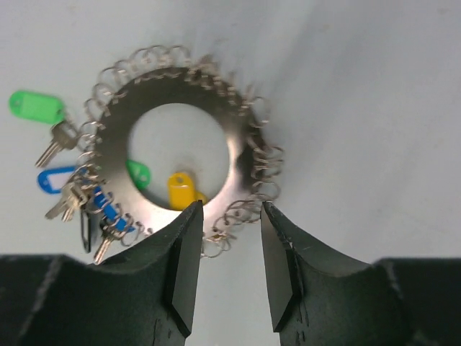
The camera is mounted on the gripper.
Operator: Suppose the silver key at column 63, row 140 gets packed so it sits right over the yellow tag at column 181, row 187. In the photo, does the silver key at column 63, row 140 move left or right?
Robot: Right.
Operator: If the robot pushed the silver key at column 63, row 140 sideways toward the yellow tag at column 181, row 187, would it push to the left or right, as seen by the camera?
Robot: Right.
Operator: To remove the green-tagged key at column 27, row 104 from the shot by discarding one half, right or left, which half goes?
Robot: Left.
